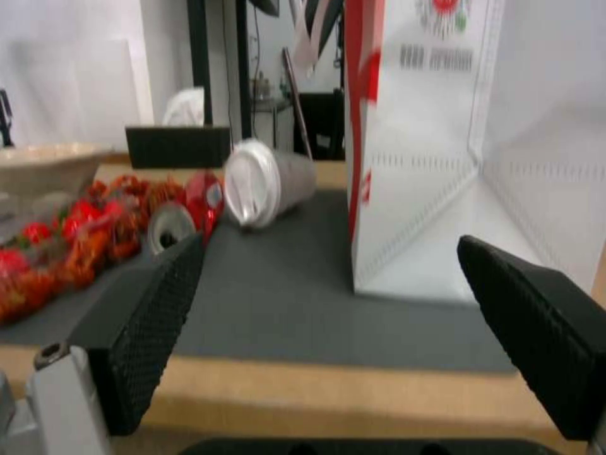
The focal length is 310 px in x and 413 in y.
Of the pair the point at [475, 428] and the point at [255, 381], the one farther out is the point at [255, 381].
In camera coordinates, the point at [533, 236] has a depth of 24.7cm.
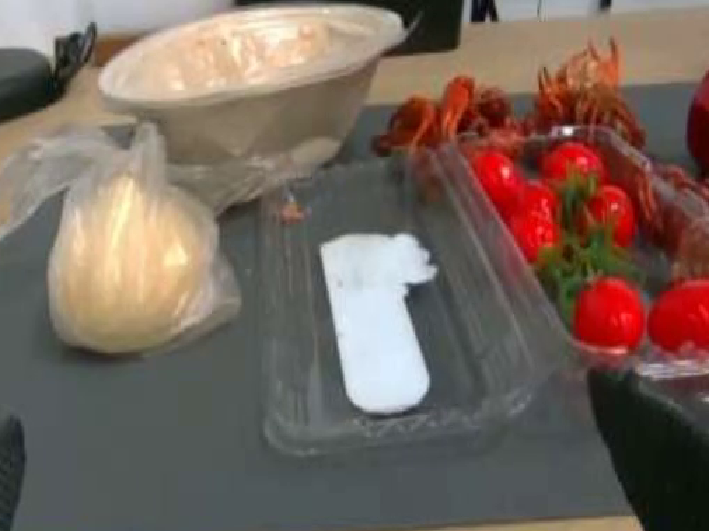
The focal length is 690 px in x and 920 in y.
Of the pair the point at [650, 300] and the point at [56, 0], the one farther out is the point at [56, 0].
In camera coordinates, the point at [648, 446] has a depth of 10.6cm.
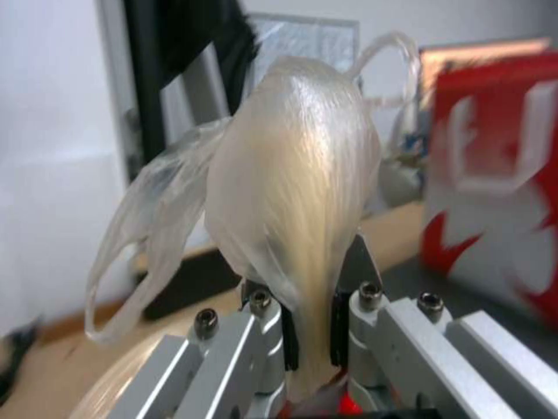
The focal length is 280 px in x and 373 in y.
Of the pair the point at [510, 261] and the point at [35, 180], the one farther out is the point at [35, 180].
In camera coordinates, the point at [98, 25] has a depth of 47.9cm.
